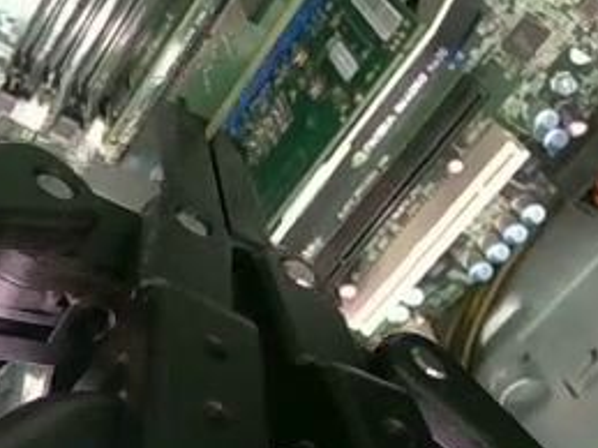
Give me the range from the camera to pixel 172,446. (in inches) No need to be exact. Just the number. 3
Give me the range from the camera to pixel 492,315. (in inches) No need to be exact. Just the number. 14
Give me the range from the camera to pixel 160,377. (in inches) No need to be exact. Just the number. 3
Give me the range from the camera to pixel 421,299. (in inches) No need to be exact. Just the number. 14
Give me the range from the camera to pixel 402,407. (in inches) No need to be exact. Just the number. 4
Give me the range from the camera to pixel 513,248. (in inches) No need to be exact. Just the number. 14
